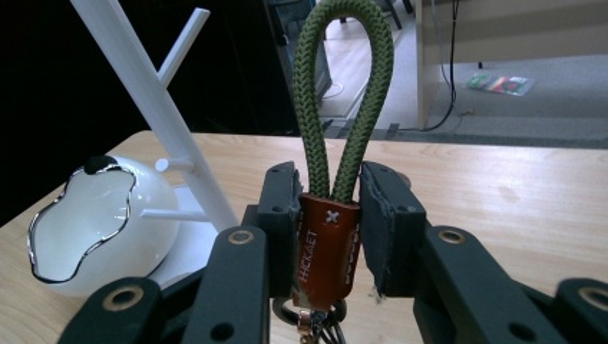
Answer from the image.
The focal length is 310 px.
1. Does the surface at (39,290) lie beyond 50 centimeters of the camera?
no
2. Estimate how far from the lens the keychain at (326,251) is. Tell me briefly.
Approximately 9.3 centimeters.
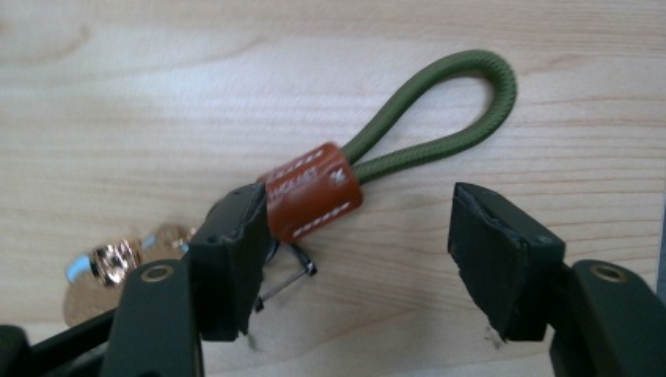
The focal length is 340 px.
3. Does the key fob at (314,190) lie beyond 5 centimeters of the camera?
yes
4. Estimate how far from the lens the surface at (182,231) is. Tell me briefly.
Approximately 12.5 centimeters.
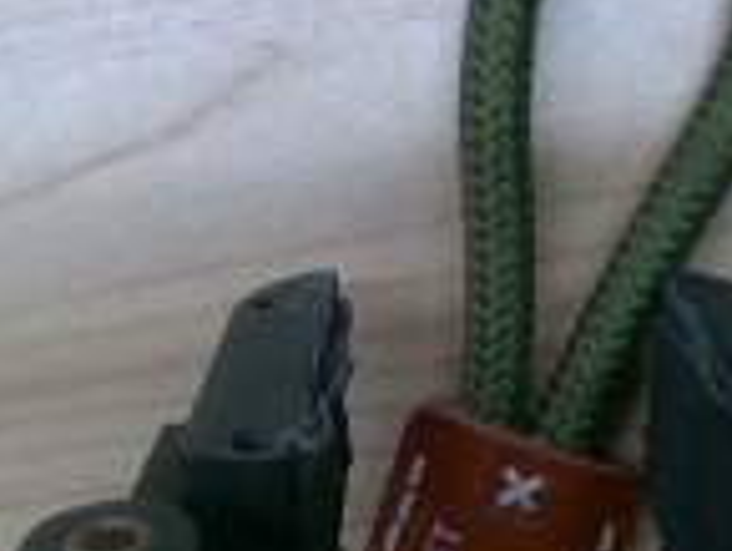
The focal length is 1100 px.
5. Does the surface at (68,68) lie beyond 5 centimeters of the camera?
yes
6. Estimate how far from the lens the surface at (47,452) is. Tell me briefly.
Approximately 12.2 centimeters.
